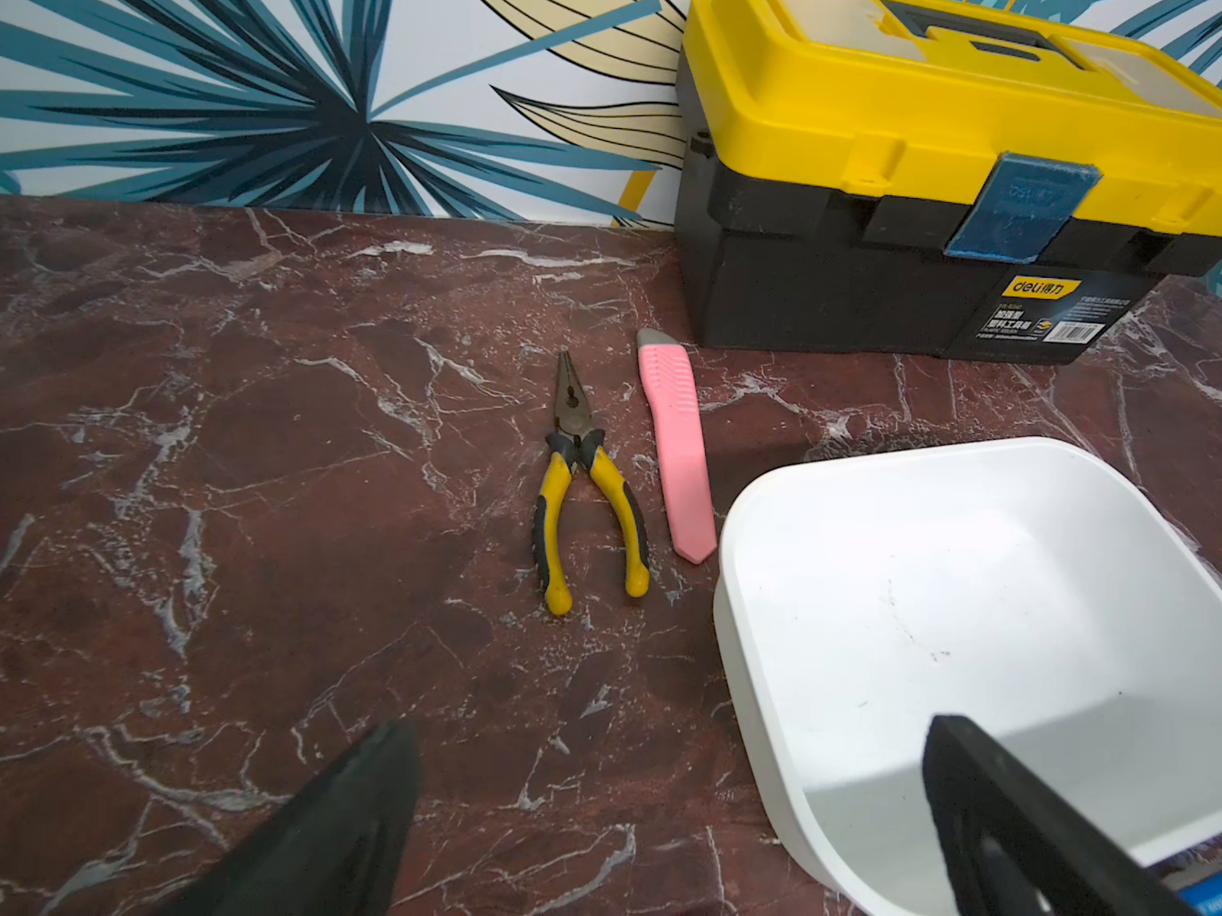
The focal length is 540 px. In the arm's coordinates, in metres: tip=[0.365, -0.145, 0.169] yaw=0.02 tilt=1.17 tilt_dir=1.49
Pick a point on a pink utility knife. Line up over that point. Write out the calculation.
Pink utility knife: at (663, 356)
Spot straight below the gripper: (587, 835)
Error right in the image ≈ 0.026 m
Error up in the image ≈ 0.242 m
Image right, in the arm's axes = (cos(yaw), sin(yaw)) = (cos(0.02), sin(0.02)) = (1.000, 0.020)
Image up, in the arm's axes = (-sin(yaw), cos(yaw)) = (-0.020, 1.000)
Move = error right * image right + error up * image up = 0.026 * (1.000, 0.020) + 0.242 * (-0.020, 1.000) = (0.021, 0.243) m
Target = tip + move = (0.365, -0.145) + (0.021, 0.243) = (0.386, 0.098) m
Length of the move = sqrt(0.021^2 + 0.243^2) = 0.244 m
Already lined up (within 0.02 m)? 0.244 >= 0.02, so no
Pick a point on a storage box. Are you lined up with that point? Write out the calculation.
Storage box: at (954, 174)
Spot straight below the gripper: (587, 835)
Error right in the image ≈ 0.155 m
Error up in the image ≈ 0.258 m
Image right, in the arm's axes = (cos(yaw), sin(yaw)) = (cos(0.02), sin(0.02)) = (1.000, 0.020)
Image up, in the arm's axes = (-sin(yaw), cos(yaw)) = (-0.020, 1.000)
Move = error right * image right + error up * image up = 0.155 * (1.000, 0.020) + 0.258 * (-0.020, 1.000) = (0.150, 0.261) m
Target = tip + move = (0.365, -0.145) + (0.150, 0.261) = (0.515, 0.116) m
Length of the move = sqrt(0.150^2 + 0.261^2) = 0.301 m
Lined up (within 0.02 m)? 0.301 >= 0.02, so no
